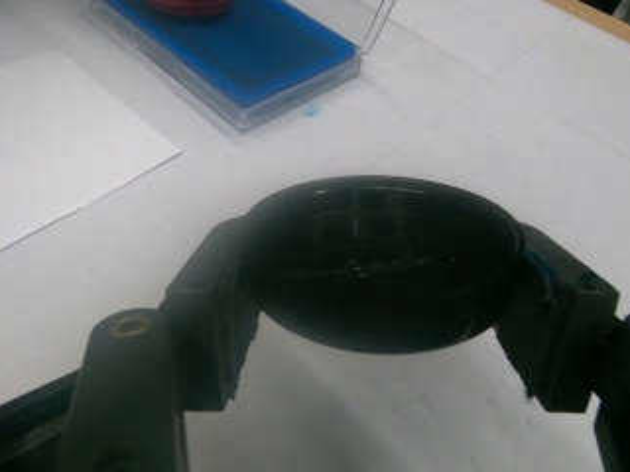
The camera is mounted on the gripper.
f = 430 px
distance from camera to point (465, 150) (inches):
8.8
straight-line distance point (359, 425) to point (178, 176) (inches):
5.0
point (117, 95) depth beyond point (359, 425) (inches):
3.2
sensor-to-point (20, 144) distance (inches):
7.4
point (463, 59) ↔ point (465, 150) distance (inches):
3.6
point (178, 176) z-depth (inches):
7.4
